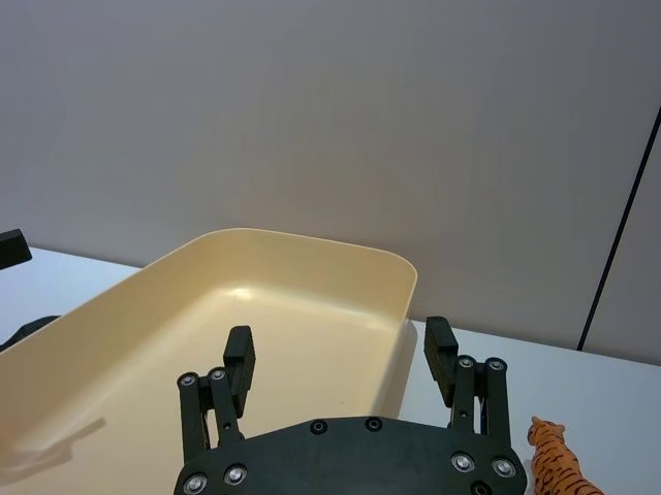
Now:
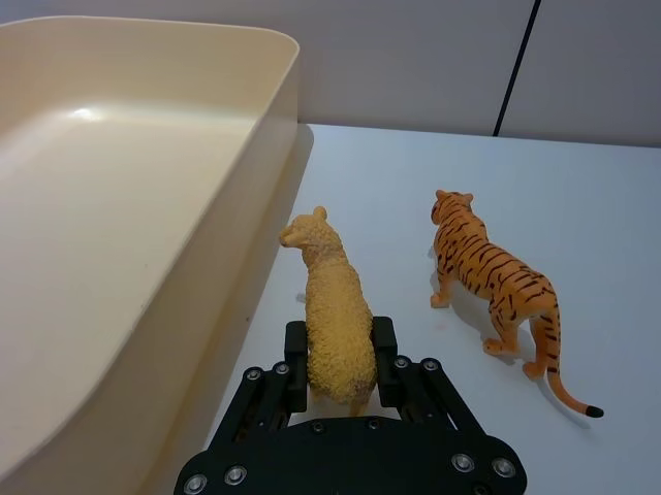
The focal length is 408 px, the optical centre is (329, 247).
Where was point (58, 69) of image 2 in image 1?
[229, 259]
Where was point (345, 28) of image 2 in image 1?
[451, 255]
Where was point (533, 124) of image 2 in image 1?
[616, 343]
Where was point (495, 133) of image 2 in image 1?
[579, 346]
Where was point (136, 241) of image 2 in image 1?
[277, 412]
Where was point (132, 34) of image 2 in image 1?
[288, 242]
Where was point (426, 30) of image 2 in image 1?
[517, 263]
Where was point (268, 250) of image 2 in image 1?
hidden
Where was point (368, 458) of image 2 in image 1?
on the gripper
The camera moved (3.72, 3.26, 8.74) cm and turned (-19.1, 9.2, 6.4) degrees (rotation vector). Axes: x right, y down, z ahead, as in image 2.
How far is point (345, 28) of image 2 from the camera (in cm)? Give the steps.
In image 1: (451, 255)
Lens distortion: small
Without the rotation = (451, 255) rotated by (19.1, -9.2, -6.4) degrees = (379, 106)
Disparity in y = 106 - 28 = 78 px
Pixels from centre = 106 - 247 = -141 px
Depth = (focal length * move down - pixels from centre * move ahead) / disparity = (408 * 3.26 - (-141) * 8.74) / 78 = (1330.08 - (-1232.34)) / 78 = 2562.42 / 78 = 32.9 cm
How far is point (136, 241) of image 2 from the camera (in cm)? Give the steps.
In image 1: (277, 412)
Lens distortion: small
Without the rotation = (277, 412) rotated by (19.1, -9.2, -6.4) degrees = (225, 278)
Disparity in x = 225 - 136 = 89 px
Pixels from centre = 225 - 329 = -104 px
Depth = (focal length * move right - pixels from centre * move ahead) / disparity = (408 * 3.72 - (-104) * 8.74) / 89 = (1517.76 - (-908.96)) / 89 = 2426.72 / 89 = 27.3 cm
